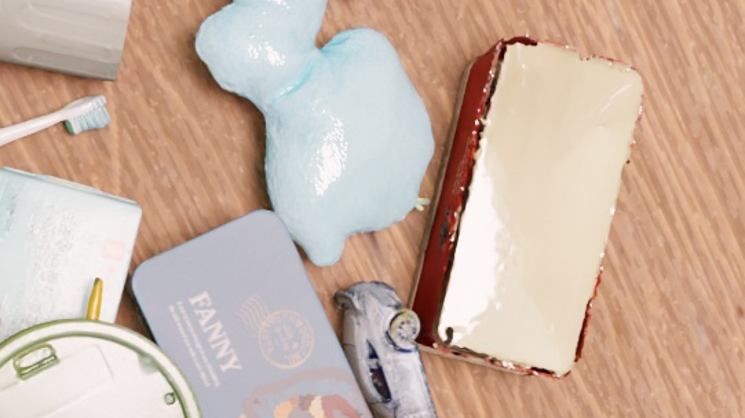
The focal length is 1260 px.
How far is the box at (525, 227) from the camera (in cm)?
66.3
